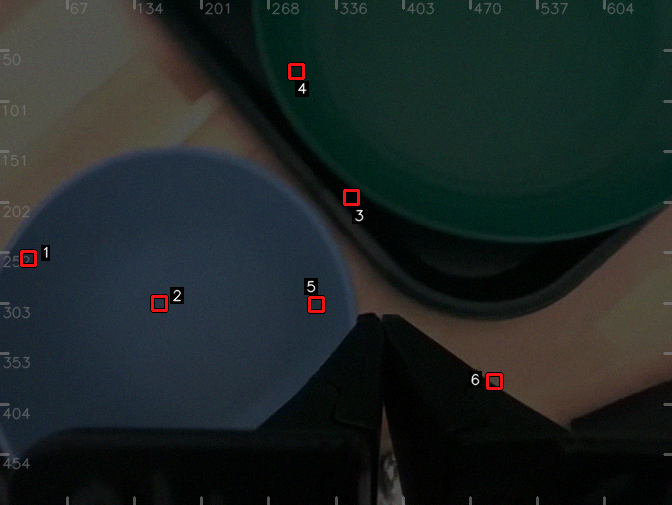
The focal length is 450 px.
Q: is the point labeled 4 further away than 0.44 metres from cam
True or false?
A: false
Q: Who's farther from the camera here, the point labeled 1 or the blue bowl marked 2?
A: the blue bowl marked 2
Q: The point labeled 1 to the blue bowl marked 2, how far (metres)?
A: 0.069 metres
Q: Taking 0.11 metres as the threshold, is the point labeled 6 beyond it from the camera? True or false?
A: true
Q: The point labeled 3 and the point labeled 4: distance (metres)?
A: 0.074 metres
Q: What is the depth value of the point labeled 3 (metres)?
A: 0.240 metres
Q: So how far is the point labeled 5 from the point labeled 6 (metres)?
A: 0.108 metres
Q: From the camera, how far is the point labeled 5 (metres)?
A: 0.215 metres
